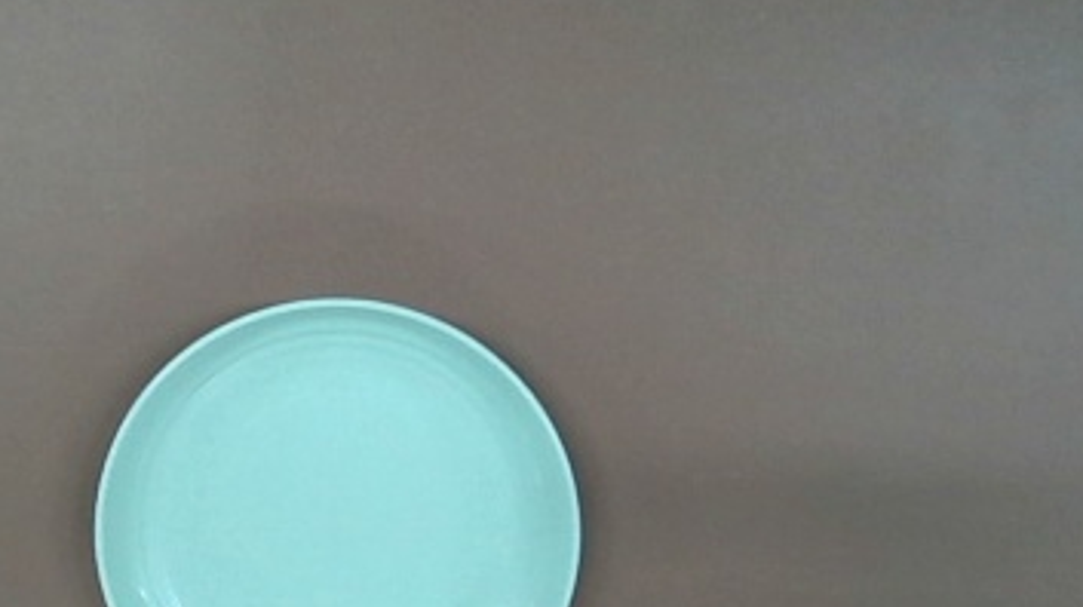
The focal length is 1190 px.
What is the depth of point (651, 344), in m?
0.495
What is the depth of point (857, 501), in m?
0.506
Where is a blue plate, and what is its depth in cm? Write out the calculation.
Pixel: (339, 507)
Edges: (96, 533), (578, 533)
Size in pixels = 578 - 96 = 482 px
Real size ≈ 19.7 cm
Depth = focal length · real size / size in pixels = 1190 · 19.7 / 482 = 48.6 cm
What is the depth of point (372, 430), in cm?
49.9
